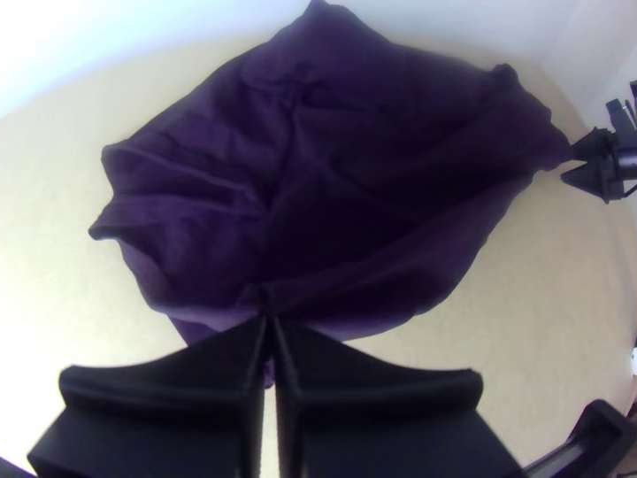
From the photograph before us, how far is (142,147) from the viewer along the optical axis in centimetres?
21.6

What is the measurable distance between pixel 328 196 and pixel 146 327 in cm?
17.1

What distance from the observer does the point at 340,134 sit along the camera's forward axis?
264 mm

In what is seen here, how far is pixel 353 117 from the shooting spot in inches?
10.86

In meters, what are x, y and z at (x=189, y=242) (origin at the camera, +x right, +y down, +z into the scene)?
(-0.093, 0.003, 0.207)

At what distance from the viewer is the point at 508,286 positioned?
0.261 metres

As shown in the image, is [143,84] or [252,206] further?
[143,84]

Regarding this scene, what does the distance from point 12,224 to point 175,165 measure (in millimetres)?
190

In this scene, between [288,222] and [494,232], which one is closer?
[288,222]

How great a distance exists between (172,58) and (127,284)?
0.286 meters

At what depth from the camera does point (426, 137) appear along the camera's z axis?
0.938ft

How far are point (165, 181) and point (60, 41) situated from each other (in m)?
0.374

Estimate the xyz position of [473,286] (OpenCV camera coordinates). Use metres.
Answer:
(0.144, 0.042, 0.252)

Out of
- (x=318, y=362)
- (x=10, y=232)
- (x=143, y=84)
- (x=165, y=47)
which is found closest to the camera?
(x=318, y=362)

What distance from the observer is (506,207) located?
0.983 feet

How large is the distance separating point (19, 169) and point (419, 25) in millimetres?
712

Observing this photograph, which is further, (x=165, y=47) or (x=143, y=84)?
(x=165, y=47)

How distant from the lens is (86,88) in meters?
0.263

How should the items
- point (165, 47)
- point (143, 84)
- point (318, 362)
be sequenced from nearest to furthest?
point (318, 362) < point (143, 84) < point (165, 47)

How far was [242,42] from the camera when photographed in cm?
33.3

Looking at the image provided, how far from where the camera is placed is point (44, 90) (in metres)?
0.314

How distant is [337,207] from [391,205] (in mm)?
46

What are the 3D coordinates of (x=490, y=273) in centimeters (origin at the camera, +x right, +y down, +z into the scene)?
(16.9, 3.1, 26.2)
